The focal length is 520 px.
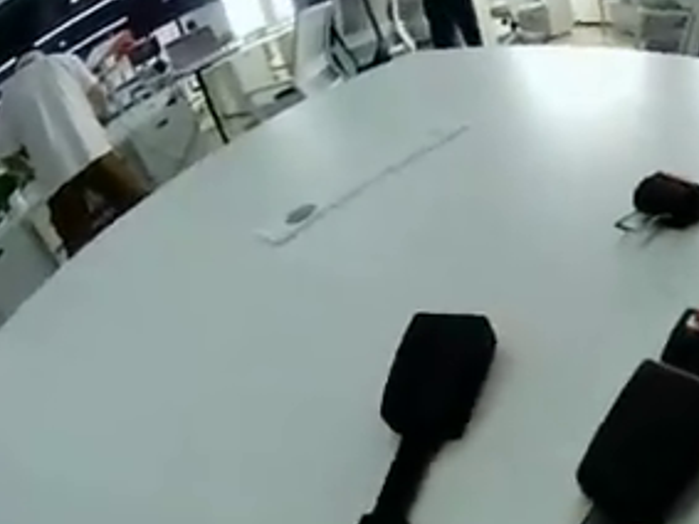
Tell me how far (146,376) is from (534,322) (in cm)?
33.7

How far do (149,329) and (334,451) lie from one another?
11.96 inches

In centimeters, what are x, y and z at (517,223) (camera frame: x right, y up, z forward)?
(13.7, 3.4, 41.9)

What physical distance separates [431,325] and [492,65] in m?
0.743

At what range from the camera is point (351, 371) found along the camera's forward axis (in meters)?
0.344

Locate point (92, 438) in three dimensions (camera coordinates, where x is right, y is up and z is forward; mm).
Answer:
(-238, -137, 409)

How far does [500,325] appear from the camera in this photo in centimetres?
32.7

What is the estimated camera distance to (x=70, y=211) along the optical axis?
2.635 meters

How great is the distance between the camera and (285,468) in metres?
0.297

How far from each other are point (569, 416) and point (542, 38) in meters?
4.402

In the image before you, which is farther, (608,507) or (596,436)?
(596,436)

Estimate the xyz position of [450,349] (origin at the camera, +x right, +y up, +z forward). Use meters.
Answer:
(0.056, -0.049, 0.283)

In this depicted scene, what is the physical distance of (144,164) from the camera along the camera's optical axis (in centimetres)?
301.9

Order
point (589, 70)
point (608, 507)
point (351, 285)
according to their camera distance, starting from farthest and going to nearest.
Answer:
point (589, 70) > point (351, 285) > point (608, 507)

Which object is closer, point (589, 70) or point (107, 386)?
point (107, 386)

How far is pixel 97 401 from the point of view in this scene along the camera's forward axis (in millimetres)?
452

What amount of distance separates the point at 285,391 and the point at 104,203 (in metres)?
2.782

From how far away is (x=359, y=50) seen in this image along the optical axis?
3050 mm

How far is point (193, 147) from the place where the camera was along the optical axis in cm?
320.3

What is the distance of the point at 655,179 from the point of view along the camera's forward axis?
359mm

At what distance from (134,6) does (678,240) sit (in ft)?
15.694

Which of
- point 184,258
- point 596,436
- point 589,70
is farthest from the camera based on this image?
point 589,70

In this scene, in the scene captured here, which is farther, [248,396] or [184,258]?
[184,258]
